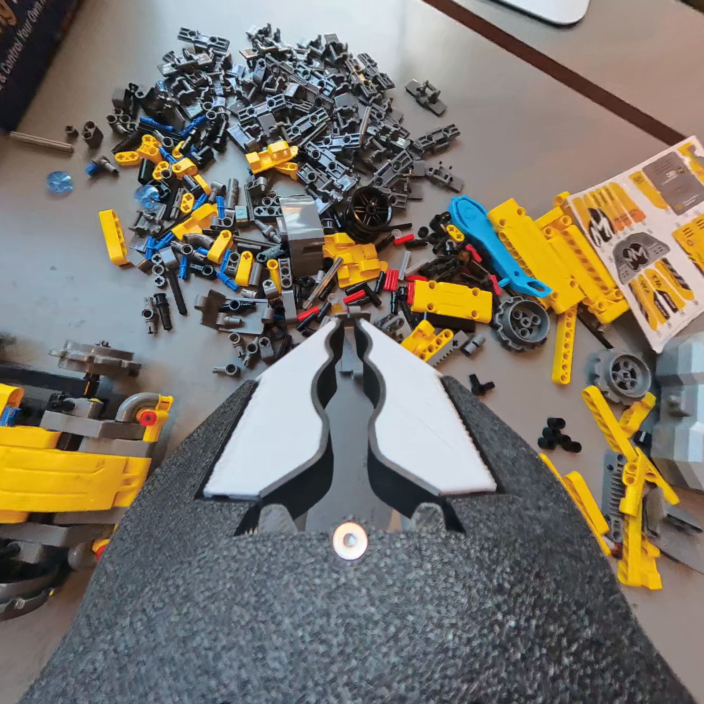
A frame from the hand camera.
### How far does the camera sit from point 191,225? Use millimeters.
approximately 206mm

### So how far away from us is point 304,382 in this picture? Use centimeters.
approximately 9.4cm

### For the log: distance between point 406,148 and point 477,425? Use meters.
approximately 0.227m

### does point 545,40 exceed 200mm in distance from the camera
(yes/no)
yes

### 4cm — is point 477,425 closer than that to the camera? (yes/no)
no

